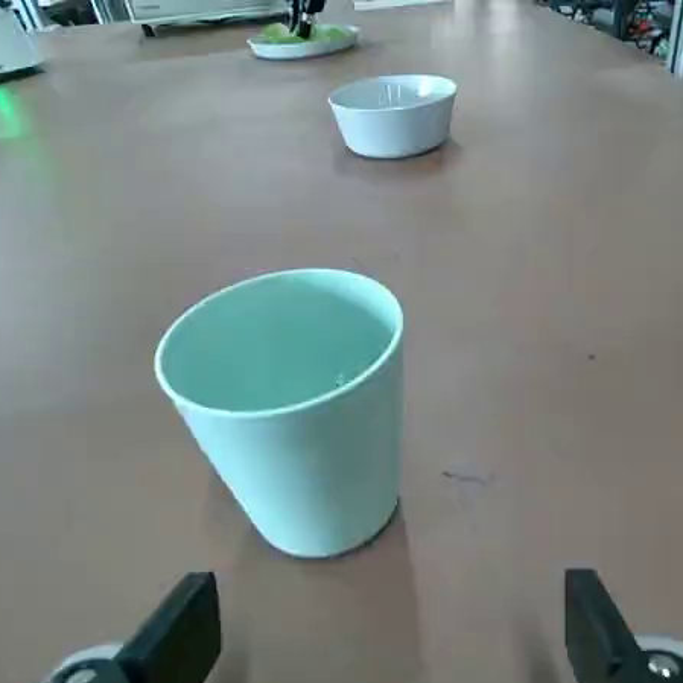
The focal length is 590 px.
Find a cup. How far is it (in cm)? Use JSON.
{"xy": [280, 371], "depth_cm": 22.2}
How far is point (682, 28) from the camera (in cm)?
63.8
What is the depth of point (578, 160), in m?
0.50
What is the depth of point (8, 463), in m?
0.27
